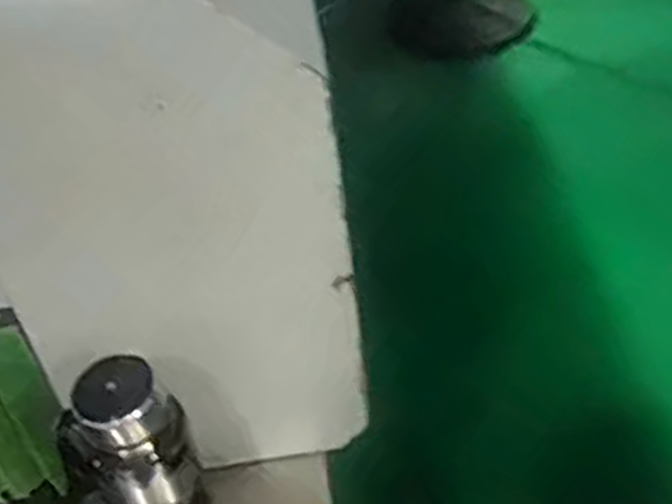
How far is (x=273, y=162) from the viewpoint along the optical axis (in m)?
0.721

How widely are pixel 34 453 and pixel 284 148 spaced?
408 millimetres

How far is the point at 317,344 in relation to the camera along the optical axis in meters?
0.828

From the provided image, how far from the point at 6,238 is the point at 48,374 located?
0.146 metres

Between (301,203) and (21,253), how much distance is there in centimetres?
22.5

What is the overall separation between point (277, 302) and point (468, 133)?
1.840 metres

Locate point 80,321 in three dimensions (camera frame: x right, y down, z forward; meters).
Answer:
(-0.215, 0.059, 0.810)

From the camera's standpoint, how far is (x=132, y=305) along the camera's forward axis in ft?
2.663

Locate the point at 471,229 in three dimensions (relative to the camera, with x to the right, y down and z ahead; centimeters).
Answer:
(36.5, -5.9, 261.1)

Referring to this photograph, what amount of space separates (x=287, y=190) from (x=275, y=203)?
1.5 cm

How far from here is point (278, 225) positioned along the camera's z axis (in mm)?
759

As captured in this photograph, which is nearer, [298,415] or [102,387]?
[102,387]

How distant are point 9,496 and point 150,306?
27.4 centimetres

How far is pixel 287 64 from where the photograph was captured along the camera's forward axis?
2.171 ft

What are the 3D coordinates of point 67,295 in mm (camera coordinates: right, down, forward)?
(-220, 36, 791)

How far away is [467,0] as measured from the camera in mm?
2612

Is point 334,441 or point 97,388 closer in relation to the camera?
point 97,388

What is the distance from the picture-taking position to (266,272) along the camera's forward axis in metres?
0.786

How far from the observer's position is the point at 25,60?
63.4 cm

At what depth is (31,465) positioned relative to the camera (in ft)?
2.983
